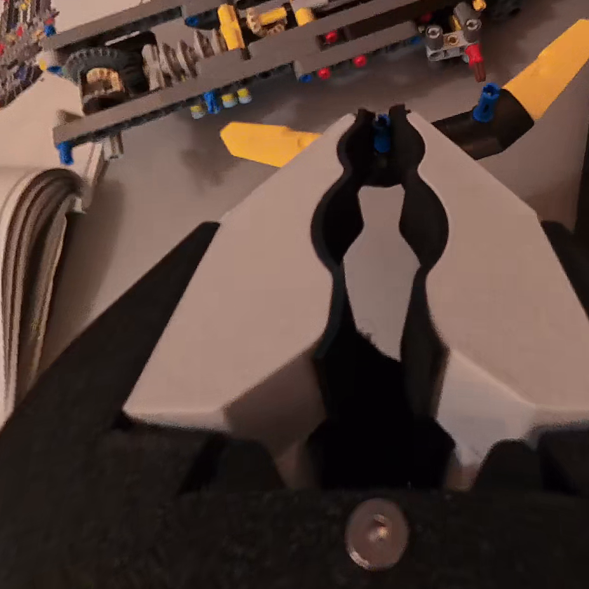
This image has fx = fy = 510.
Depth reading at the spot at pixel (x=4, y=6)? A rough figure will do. About 14 inches.
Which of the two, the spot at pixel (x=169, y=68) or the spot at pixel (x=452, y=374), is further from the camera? The spot at pixel (x=169, y=68).
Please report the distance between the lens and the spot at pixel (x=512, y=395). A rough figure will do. About 3 inches.
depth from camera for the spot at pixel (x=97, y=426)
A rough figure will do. About 3 inches.
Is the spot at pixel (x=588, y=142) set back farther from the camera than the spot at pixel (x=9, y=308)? No.
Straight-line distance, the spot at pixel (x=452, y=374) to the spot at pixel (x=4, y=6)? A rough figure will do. About 16 inches.
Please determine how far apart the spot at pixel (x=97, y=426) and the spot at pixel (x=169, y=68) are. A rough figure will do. About 7 inches.
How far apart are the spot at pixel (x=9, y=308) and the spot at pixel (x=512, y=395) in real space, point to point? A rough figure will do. About 9 inches.
